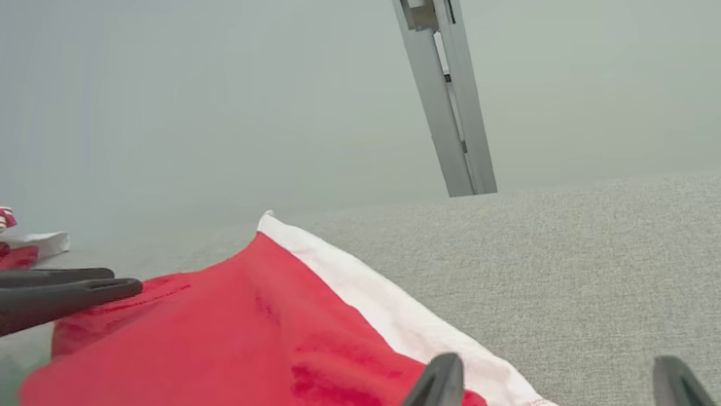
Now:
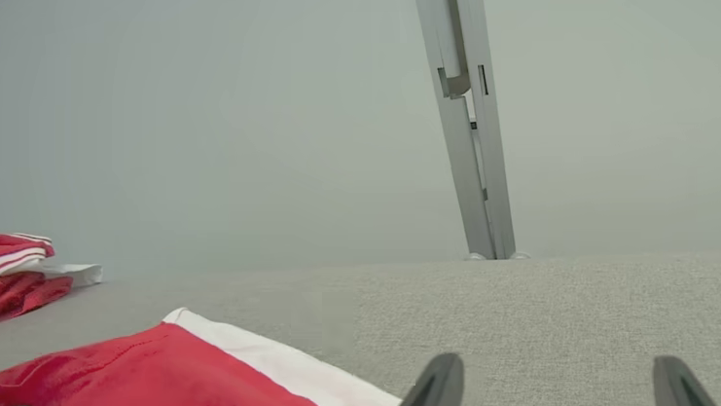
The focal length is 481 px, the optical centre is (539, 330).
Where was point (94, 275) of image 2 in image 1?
[61, 243]
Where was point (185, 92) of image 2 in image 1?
[136, 46]
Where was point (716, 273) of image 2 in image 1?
[704, 187]
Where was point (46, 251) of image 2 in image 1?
[6, 220]
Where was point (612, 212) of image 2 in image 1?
[596, 146]
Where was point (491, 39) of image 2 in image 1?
out of view
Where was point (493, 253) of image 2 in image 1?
[473, 192]
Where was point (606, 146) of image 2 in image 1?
[585, 73]
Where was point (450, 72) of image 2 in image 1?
[414, 1]
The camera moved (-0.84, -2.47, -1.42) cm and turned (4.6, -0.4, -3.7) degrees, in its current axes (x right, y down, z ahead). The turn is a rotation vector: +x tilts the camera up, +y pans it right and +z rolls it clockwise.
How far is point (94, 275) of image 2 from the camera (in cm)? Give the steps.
In image 1: (61, 243)
Lens distortion: too large to triangulate
Depth by eye ≈ 52.7 cm
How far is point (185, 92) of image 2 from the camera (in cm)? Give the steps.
In image 1: (136, 46)
Lens distortion: too large to triangulate
Depth by eye ≈ 65.6 cm
